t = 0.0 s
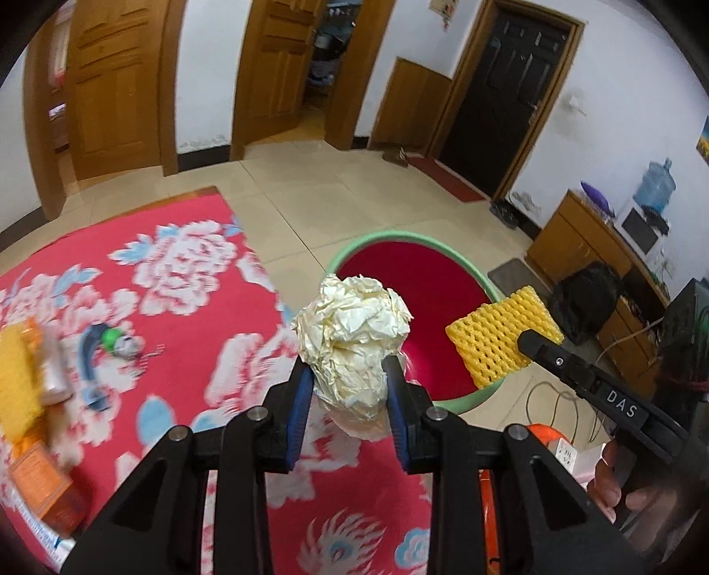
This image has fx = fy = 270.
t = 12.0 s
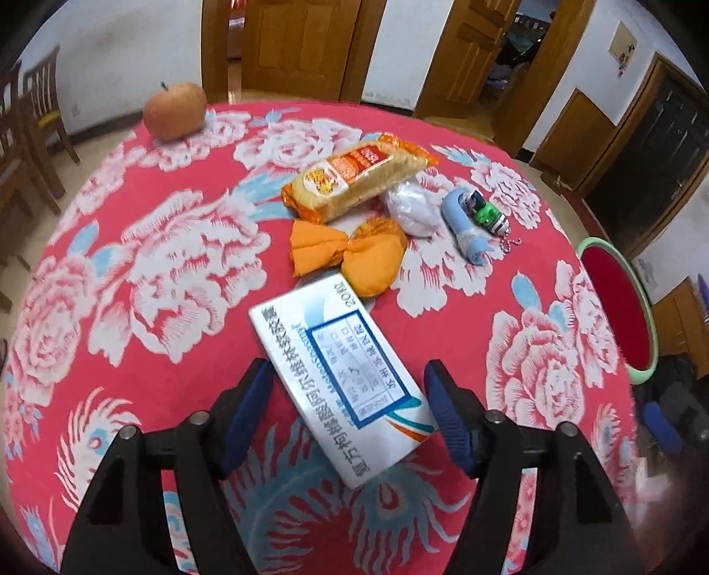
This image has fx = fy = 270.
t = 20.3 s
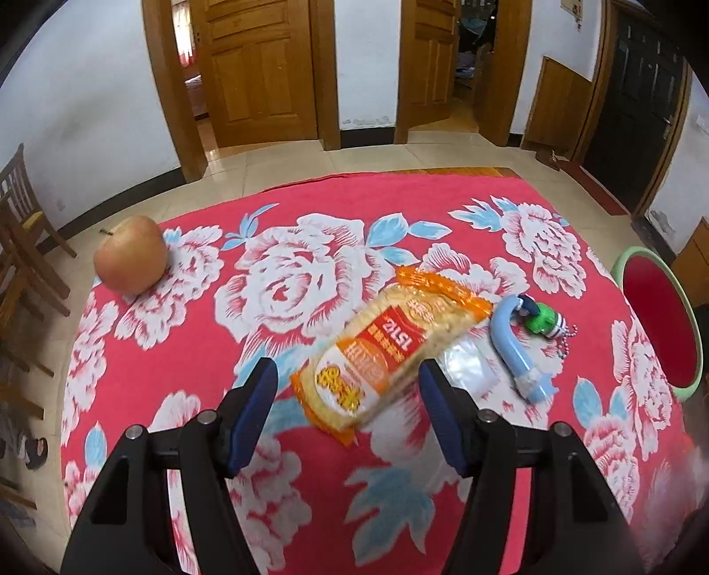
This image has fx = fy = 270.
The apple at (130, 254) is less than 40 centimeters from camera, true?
yes
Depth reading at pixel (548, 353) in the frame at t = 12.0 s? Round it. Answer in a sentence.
The depth at pixel (548, 353) in the frame at t = 12.0 s is 16 centimeters.
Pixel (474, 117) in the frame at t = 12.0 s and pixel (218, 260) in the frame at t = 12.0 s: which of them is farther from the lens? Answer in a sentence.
Between pixel (474, 117) in the frame at t = 12.0 s and pixel (218, 260) in the frame at t = 12.0 s, the object deeper in the scene is pixel (474, 117) in the frame at t = 12.0 s.
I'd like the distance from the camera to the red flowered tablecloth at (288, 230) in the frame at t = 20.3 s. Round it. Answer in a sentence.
The red flowered tablecloth at (288, 230) in the frame at t = 20.3 s appears at a camera distance of 23 centimeters.
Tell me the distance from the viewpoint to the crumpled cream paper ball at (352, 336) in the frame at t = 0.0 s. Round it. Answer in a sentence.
In camera coordinates, the crumpled cream paper ball at (352, 336) in the frame at t = 0.0 s has a depth of 10 centimeters.
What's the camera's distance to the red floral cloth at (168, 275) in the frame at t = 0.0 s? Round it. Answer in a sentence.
Relative to the camera, the red floral cloth at (168, 275) in the frame at t = 0.0 s sits at a depth of 23 centimeters.
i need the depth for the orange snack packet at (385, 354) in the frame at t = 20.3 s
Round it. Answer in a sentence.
The orange snack packet at (385, 354) in the frame at t = 20.3 s is at a depth of 12 centimeters.
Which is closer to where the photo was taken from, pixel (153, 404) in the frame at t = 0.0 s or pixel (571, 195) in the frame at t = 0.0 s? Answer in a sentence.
Pixel (153, 404) in the frame at t = 0.0 s and pixel (571, 195) in the frame at t = 0.0 s differ in depth, and the closer of them is pixel (153, 404) in the frame at t = 0.0 s.
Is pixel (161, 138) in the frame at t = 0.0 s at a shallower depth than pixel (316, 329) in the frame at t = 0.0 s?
no
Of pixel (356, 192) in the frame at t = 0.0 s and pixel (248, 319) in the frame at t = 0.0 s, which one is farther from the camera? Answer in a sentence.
Of the two, pixel (248, 319) in the frame at t = 0.0 s and pixel (356, 192) in the frame at t = 0.0 s, the farther is pixel (356, 192) in the frame at t = 0.0 s.
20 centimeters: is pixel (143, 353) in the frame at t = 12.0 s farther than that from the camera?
no
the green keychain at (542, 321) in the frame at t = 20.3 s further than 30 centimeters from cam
no
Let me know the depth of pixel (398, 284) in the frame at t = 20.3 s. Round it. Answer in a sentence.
Pixel (398, 284) in the frame at t = 20.3 s is at a depth of 14 centimeters.
